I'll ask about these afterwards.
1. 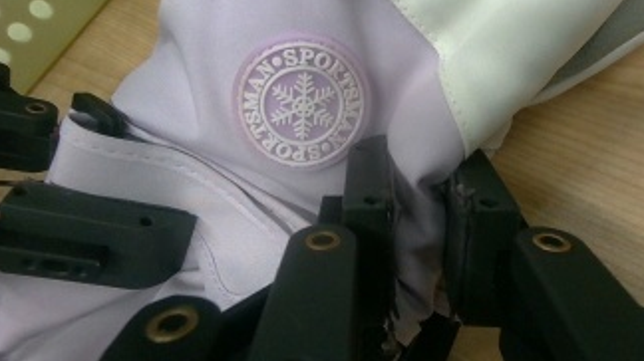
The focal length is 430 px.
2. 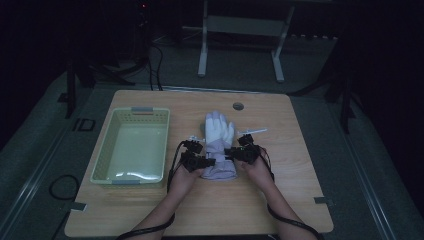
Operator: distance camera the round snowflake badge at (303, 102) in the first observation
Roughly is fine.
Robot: 0.09 m
